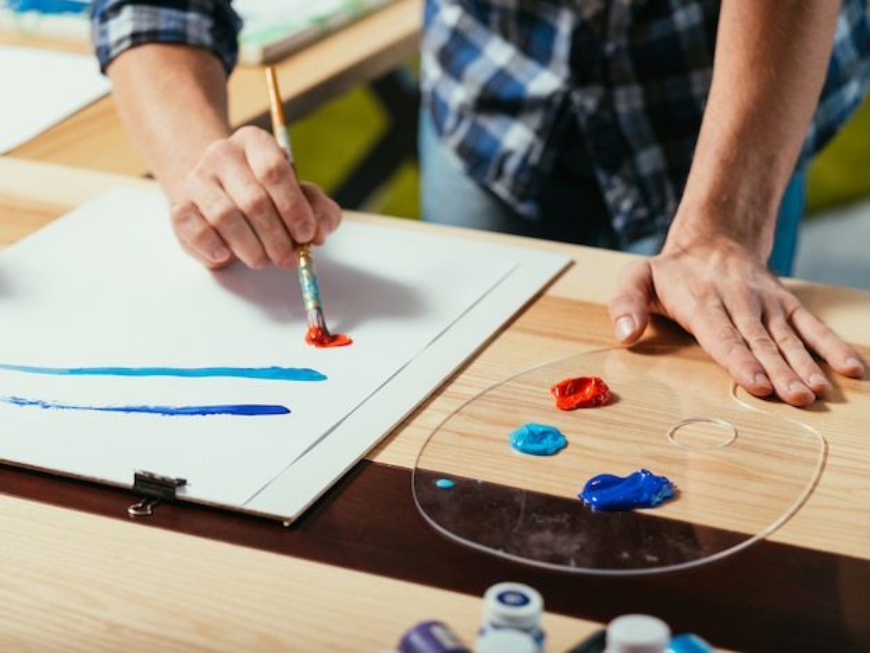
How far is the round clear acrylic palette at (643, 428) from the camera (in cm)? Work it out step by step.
Endpoints: (412, 469), (824, 466)
Physical size ~ 27.0 cm
Size in the image = sqrt((824 - 412)**2 + (469 - 466)**2) = 412 px
Focal length ~ 1280 px
Distance from the camera = focal length * physical size / size in the image = 1280 * 27.0 / 412 = 83.9 cm
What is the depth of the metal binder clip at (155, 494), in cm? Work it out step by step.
Endpoints: (132, 485), (185, 485)
Physical size ~ 3.4 cm
Size in the image = 185 - 132 = 53 px
Distance from the camera = focal length * physical size / size in the image = 1280 * 3.4 / 53 = 82.1 cm
